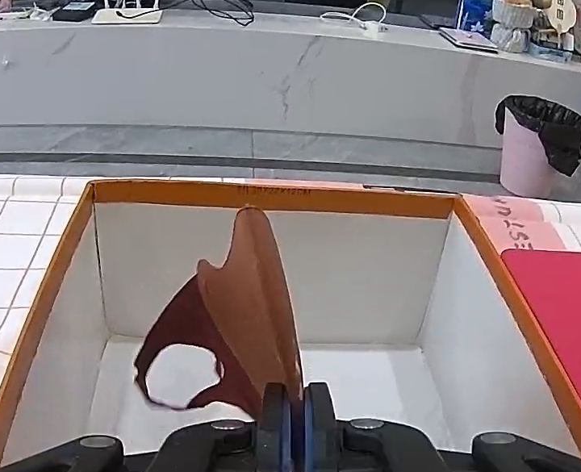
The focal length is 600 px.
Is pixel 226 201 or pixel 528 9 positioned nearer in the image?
pixel 226 201

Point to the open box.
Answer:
(269,198)

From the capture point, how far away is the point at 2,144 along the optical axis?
151.5 cm

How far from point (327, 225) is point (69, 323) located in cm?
14.6

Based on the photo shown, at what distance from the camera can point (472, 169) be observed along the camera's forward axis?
5.282ft

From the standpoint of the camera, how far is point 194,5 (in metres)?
1.679

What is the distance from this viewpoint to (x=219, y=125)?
1.660m

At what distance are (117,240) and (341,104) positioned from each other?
4.583ft

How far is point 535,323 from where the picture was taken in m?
0.236

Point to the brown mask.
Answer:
(248,318)

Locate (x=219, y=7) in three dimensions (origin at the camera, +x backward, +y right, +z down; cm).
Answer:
(-168.4, -21.2, -67.4)

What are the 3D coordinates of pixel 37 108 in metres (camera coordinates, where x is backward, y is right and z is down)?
(-1.587, -0.720, -0.366)

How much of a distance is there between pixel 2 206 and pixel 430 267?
0.363 m

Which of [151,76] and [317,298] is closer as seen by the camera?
[317,298]

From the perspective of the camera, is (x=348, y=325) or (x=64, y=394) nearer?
(x=64, y=394)

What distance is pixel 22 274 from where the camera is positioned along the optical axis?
410mm

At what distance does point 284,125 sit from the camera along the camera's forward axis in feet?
5.497

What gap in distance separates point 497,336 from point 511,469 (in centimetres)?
19.4

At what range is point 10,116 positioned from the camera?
5.220 ft
